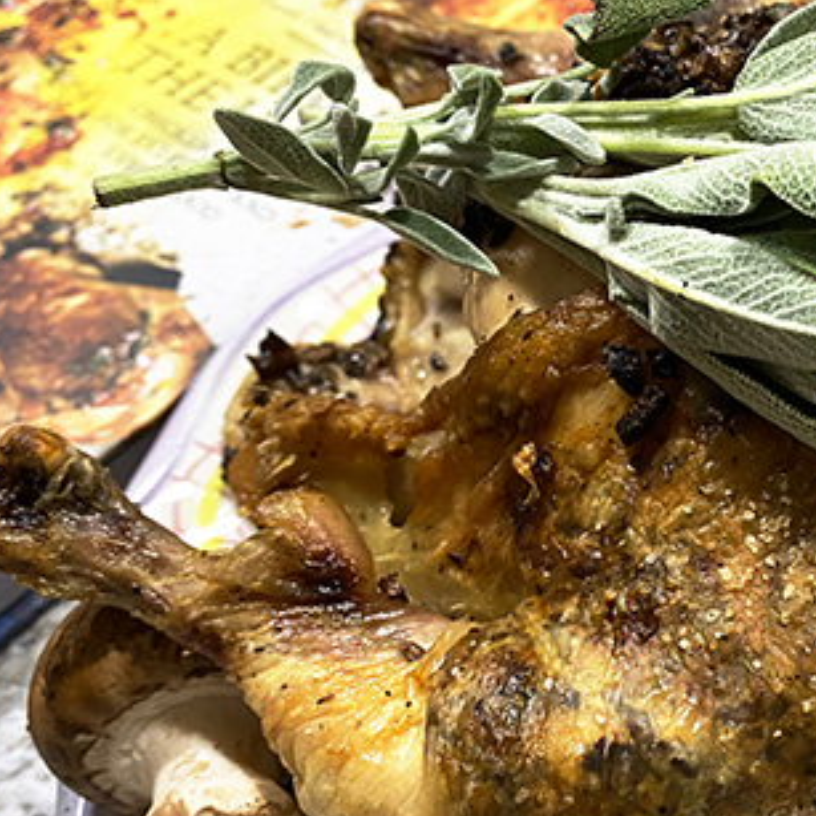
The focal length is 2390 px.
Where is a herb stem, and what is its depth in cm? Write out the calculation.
Location: (163, 182)
Opposite edges: (94, 195), (237, 160)
Apparent size = √((237 − 94)² + (195 − 160)²) = 147 px
Physical size ≈ 2.4 cm
Distance = focal length × physical size / apparent size = 2390 × 2.4 / 147 = 39.0 cm
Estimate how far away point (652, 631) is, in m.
0.356
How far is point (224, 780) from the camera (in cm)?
39.5
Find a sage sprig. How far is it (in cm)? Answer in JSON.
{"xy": [758, 179], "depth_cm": 34.1}
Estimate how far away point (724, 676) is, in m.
0.352
